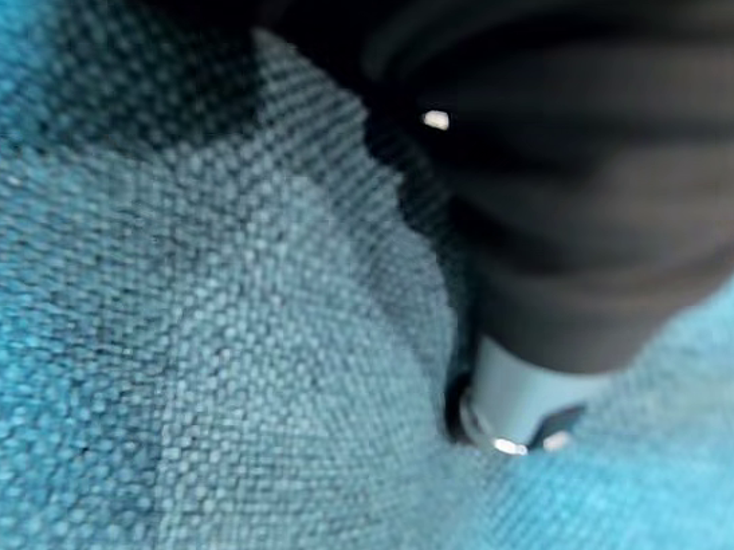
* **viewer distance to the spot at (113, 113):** 8 cm.
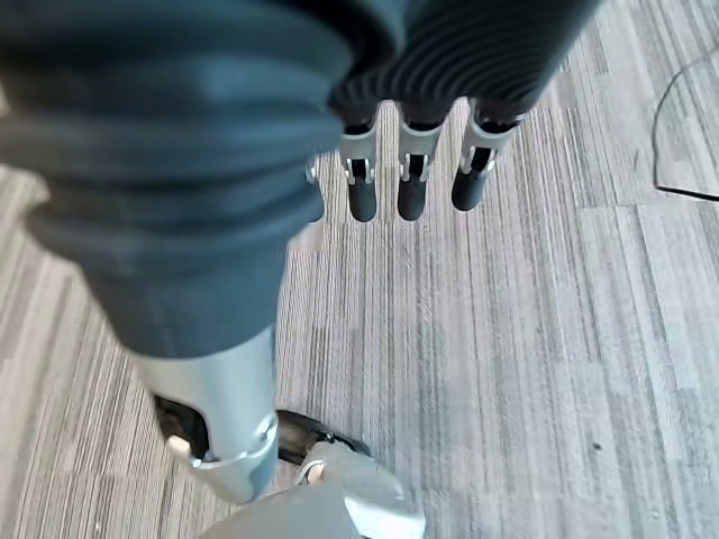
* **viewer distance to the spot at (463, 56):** 6 cm.
